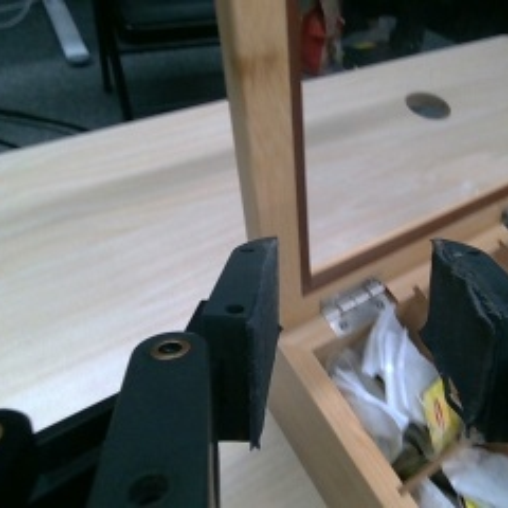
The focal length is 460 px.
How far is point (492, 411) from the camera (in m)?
0.08
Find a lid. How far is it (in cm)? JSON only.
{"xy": [375, 106], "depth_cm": 20.1}
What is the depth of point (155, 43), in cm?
97.7
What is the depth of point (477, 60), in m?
0.23
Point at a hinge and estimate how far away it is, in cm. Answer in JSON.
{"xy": [350, 310], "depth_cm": 22.6}
